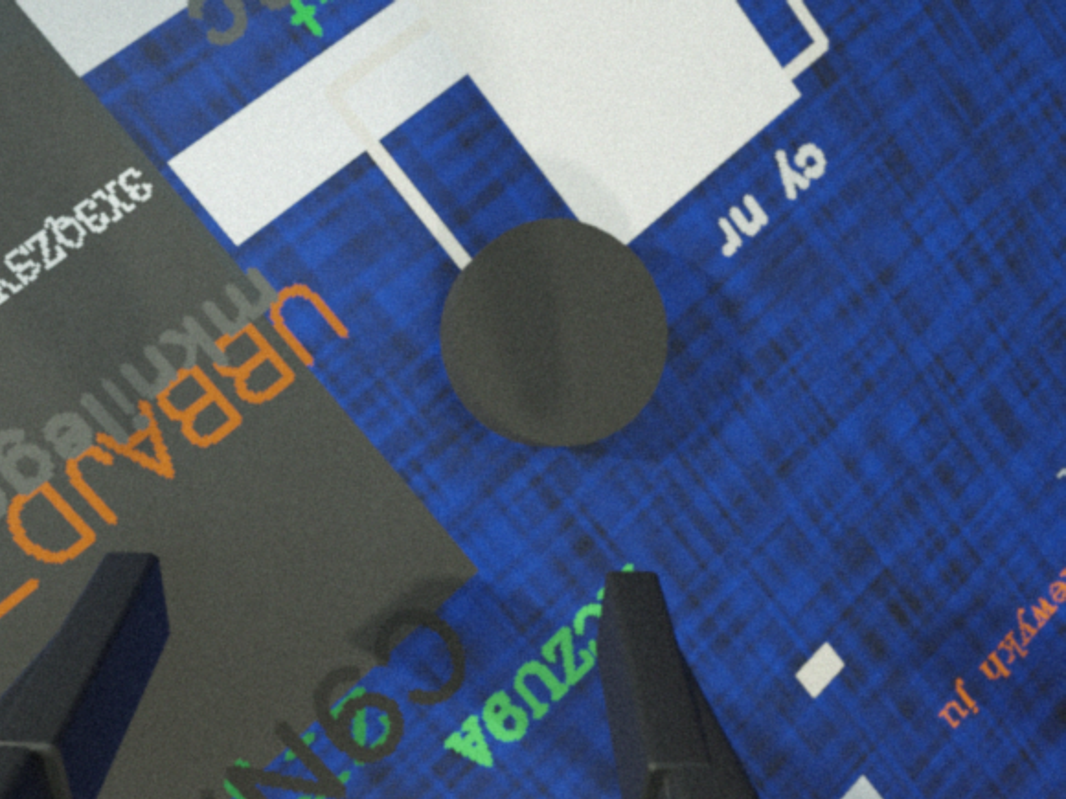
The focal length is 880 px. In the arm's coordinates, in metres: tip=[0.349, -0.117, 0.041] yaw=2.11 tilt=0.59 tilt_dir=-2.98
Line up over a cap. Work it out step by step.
Cap: at (554, 335)
Going straight down, the gripper lands at: (356, 577)
Offset right in the image ≈ 0.035 m
Offset up in the image ≈ 0.049 m
Image right, in the arm's axes = (cos(yaw), sin(yaw)) = (cos(2.11), sin(2.11)) = (-0.513, 0.858)
Image up, in the arm's axes = (-sin(yaw), cos(yaw)) = (-0.858, -0.513)
Move = offset right · image right + offset up · image up = 0.035 · (-0.513, 0.858) + 0.049 · (-0.858, -0.513) = (-0.060, 0.005) m
Target = tip + move = (0.349, -0.117) + (-0.060, 0.005) = (0.289, -0.112) m
Distance to move = √((-0.060)² + 0.005²) = 0.060 m
Already lined up (within 0.02 m)? 0.060 ≥ 0.02, so no
